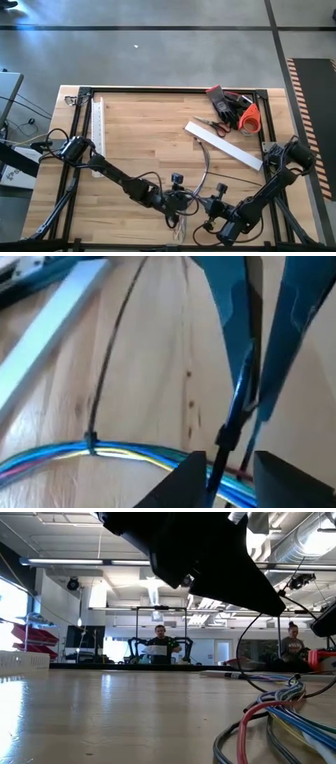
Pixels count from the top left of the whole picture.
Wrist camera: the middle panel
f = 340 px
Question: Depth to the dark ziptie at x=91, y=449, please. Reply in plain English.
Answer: The dark ziptie at x=91, y=449 appears at a camera distance of 24.3 centimetres.

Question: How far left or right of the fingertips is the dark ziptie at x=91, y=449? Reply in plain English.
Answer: The left-right offset of the dark ziptie at x=91, y=449 with respect to the end effector is 8.6 centimetres left.

